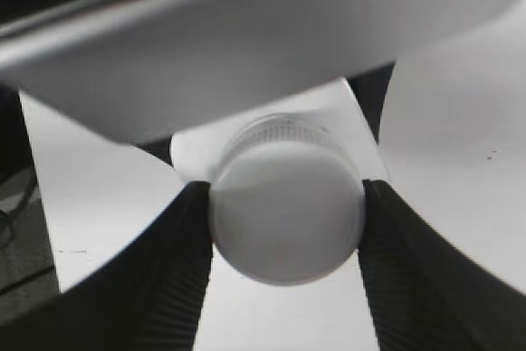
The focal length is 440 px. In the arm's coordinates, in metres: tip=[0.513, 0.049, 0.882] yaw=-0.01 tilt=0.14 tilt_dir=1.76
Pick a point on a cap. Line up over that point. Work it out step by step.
Cap: pixel (285, 215)
Going straight down, the gripper lands at: (287, 214)
Gap right in the image ≈ 0.000 m
Gap up in the image ≈ 0.006 m
Image right, in the arm's axes = (cos(yaw), sin(yaw)) = (cos(-0.01), sin(-0.01)) = (1.000, -0.010)
Image up, in the arm's axes = (-sin(yaw), cos(yaw)) = (0.010, 1.000)
Move = gap right × image right + gap up × image up = 0.000 × (1.000, -0.010) + 0.006 × (0.010, 1.000) = (0.000, 0.006) m
Target = tip + move = (0.513, 0.049) + (0.000, 0.006) = (0.513, 0.055) m
Length of the move = √(0.000² + 0.006²) = 0.006 m
Lined up before the move (within 0.02 m)? 0.006 < 0.02, so yes
